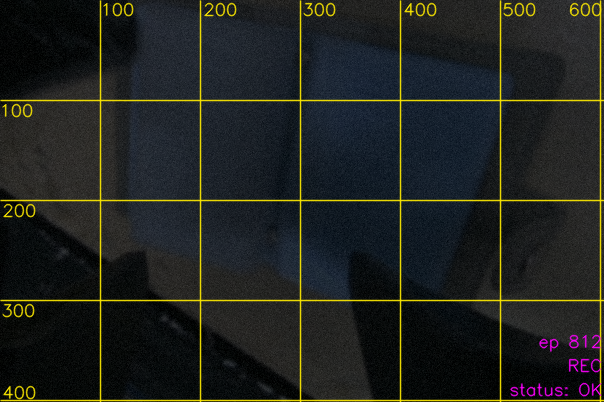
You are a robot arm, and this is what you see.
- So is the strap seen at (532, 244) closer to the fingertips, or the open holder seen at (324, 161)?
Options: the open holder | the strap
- the open holder
